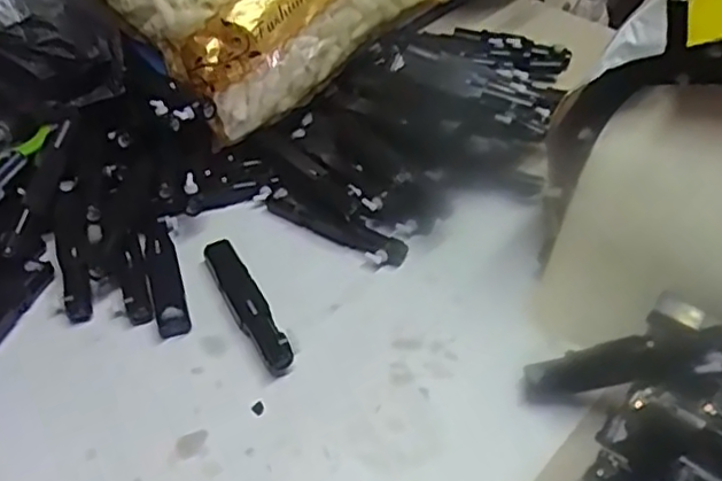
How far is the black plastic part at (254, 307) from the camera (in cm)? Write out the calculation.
Endpoints: (211, 243), (285, 373)
Actual span ≈ 10.5 cm
Span in pixels = √((285 - 211)² + (373 - 243)²) = 150 px
Focal length ≈ 700 px
Depth = focal length · actual span / span in pixels = 700 · 10.5 / 150 = 49.0 cm
